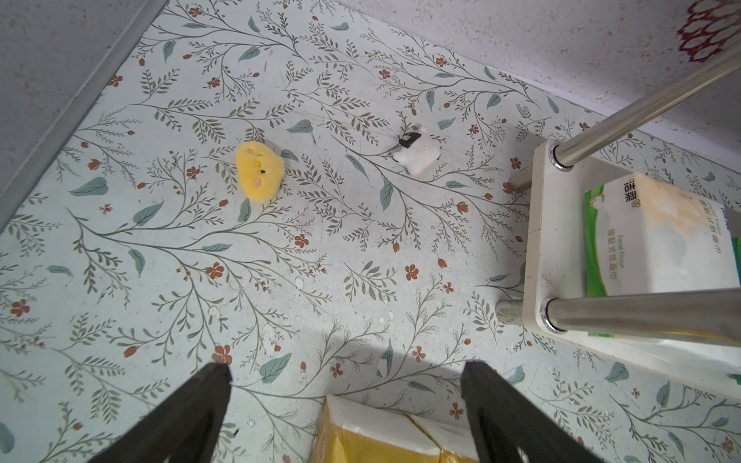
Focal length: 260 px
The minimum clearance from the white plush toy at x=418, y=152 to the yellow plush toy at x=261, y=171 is 126 mm.
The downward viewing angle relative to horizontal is 71 deg.
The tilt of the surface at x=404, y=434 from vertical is 0 deg.
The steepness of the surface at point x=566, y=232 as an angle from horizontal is 3 deg.
